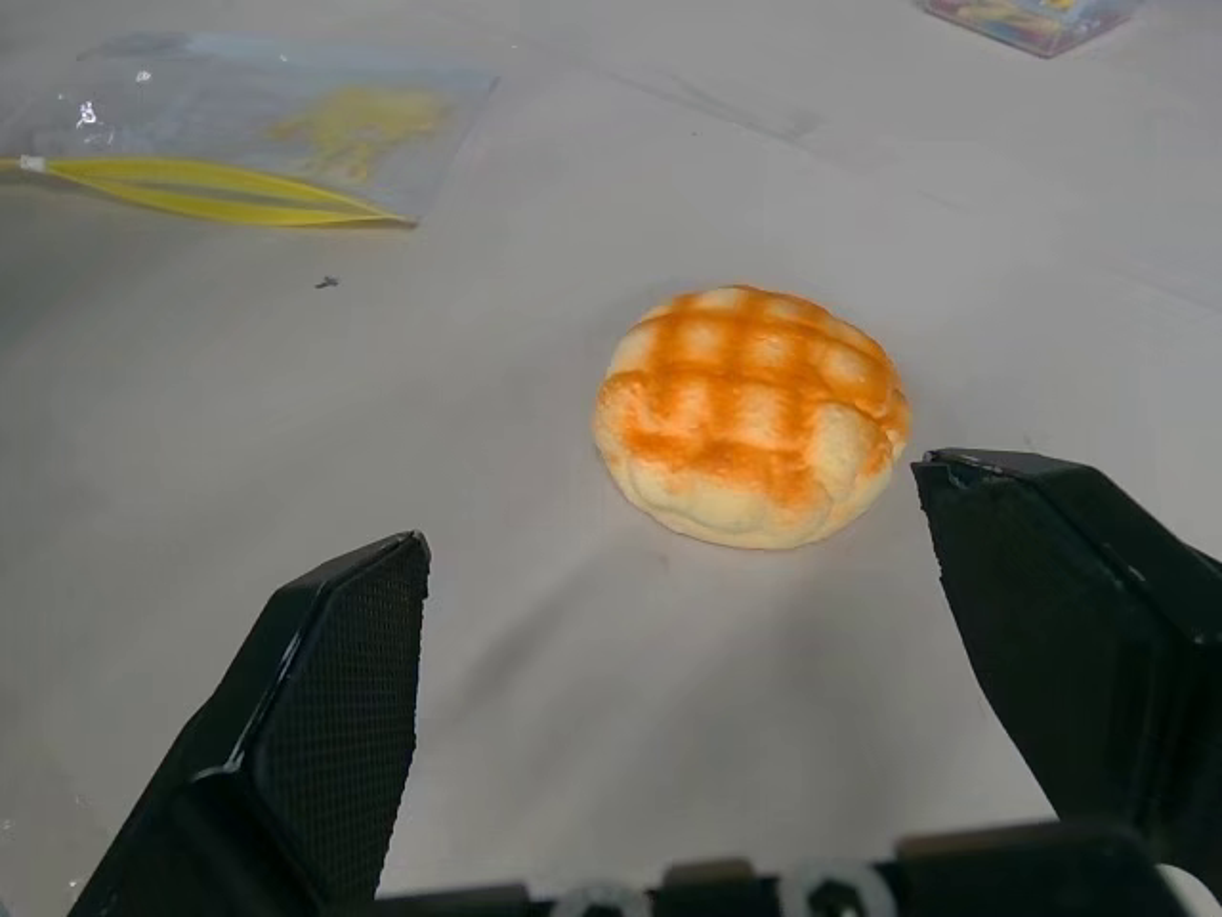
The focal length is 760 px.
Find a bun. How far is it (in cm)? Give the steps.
Position in the image: (749, 411)
Endpoints: (614, 352), (884, 487)
Apparent span = sqrt((884 - 614)^2 + (487 - 352)^2) = 302 px
Physical span ≈ 8.6 cm
Depth = focal length * physical span / apparent span = 760 * 8.6 / 302 = 21.6 cm
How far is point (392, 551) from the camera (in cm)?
9.4
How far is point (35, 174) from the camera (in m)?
0.298
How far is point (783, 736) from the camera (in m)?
0.176
